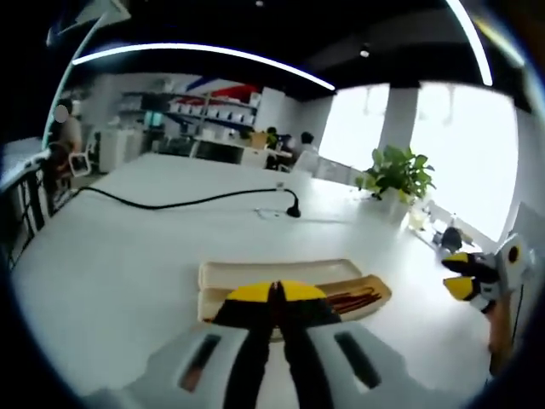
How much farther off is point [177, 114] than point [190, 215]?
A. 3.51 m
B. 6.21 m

A. 3.51 m

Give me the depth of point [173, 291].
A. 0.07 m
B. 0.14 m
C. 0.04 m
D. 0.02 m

B. 0.14 m

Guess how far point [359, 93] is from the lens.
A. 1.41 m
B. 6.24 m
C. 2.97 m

C. 2.97 m

